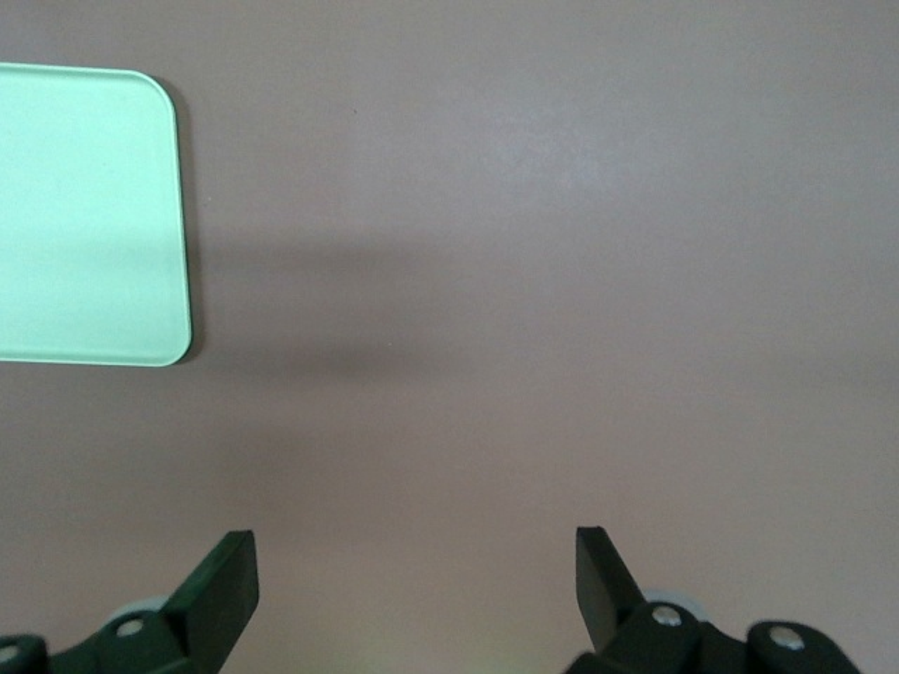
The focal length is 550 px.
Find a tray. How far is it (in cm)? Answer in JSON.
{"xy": [92, 223], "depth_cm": 49.9}
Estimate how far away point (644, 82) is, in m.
0.475
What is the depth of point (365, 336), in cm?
53.3
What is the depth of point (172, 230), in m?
0.501
